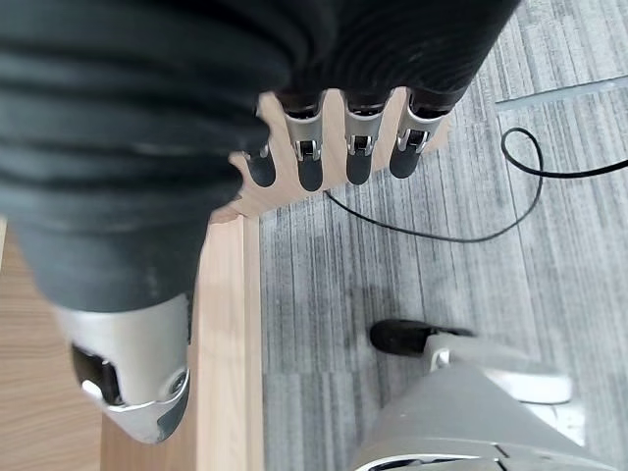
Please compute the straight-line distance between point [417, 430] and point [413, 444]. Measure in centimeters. approximately 1.9 cm
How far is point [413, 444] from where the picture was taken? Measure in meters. approximately 0.147 m
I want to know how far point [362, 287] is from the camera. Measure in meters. approximately 0.630 m
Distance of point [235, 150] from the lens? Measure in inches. approximately 2.4 in
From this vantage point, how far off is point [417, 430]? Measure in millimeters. approximately 163 mm
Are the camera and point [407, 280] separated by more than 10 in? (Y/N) Y
